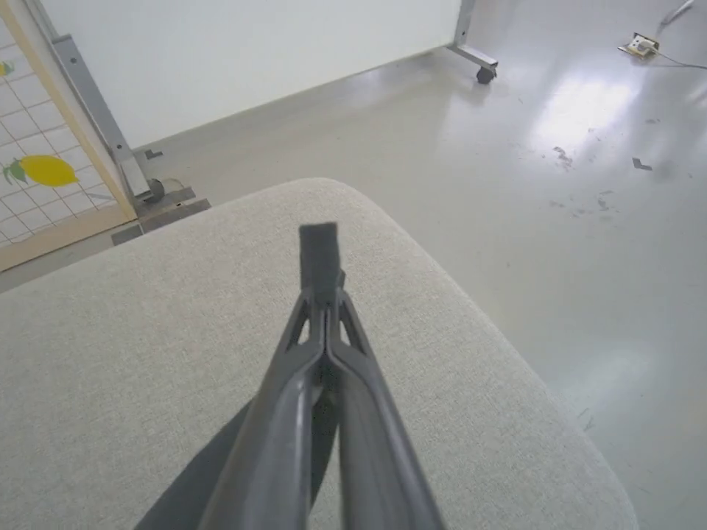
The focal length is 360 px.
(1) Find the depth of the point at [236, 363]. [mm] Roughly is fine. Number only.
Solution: 298
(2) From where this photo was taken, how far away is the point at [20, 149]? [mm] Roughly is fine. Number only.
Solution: 605
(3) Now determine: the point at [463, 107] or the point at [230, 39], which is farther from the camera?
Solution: point at [463, 107]
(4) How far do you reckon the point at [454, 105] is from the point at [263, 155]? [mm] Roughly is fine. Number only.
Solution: 640
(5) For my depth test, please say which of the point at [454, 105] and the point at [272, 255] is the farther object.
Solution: point at [454, 105]
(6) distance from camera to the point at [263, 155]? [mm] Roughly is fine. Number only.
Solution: 1035
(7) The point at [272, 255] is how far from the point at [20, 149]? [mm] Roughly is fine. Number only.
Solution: 630
